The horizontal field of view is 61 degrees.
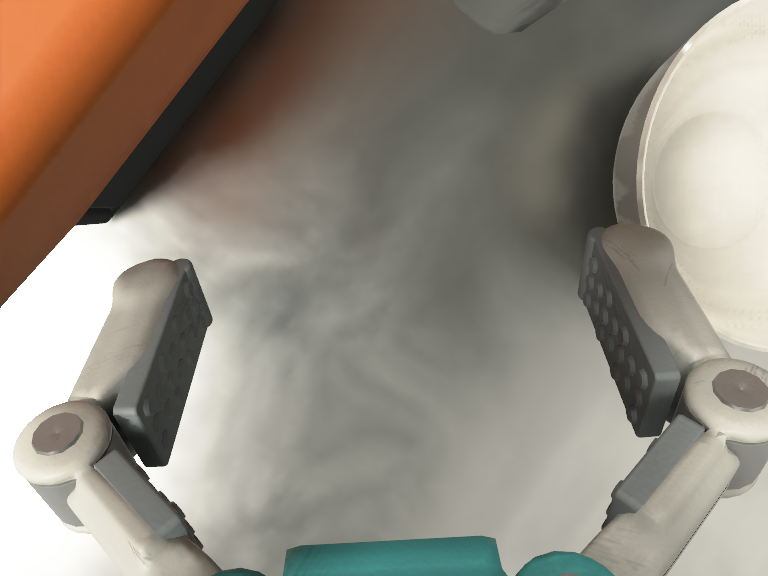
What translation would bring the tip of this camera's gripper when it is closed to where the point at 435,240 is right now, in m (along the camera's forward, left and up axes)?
(0.103, -0.017, 0.013)

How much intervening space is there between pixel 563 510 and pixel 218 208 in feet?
0.549

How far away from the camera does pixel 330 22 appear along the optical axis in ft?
0.683

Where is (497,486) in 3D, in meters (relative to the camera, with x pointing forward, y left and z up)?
(0.238, -0.042, -0.073)

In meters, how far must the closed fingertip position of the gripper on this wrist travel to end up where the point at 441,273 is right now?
0.106

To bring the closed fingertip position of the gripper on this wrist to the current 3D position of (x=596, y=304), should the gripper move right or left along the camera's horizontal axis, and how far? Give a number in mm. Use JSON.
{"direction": "right", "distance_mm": 35}

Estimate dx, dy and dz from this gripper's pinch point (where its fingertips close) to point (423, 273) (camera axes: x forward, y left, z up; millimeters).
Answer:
(104, -13, 2)

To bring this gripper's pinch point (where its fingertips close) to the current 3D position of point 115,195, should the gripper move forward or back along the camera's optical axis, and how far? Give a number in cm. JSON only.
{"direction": "forward", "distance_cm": 6.3}

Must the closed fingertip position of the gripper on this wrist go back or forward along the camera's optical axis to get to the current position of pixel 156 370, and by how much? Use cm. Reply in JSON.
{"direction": "back", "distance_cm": 2.1}

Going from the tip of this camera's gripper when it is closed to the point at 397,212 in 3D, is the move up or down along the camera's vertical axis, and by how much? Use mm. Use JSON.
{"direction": "up", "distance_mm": 23}

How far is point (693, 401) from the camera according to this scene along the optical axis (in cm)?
8.5

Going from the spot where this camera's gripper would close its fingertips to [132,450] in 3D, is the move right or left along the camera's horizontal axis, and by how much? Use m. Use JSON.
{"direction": "left", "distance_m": 0.041}

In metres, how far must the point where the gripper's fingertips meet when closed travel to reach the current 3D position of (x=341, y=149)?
0.104

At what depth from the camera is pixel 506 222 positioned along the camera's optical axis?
8.95 inches

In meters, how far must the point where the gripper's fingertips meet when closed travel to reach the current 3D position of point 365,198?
0.101

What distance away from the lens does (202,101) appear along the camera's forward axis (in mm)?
203

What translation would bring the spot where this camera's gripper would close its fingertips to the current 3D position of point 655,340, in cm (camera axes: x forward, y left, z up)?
(-2.7, -3.8, -1.0)

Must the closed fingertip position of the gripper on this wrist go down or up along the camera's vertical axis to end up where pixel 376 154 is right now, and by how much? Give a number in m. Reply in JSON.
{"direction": "up", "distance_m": 0.042}

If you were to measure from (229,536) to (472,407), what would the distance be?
0.312ft

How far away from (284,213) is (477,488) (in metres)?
0.121
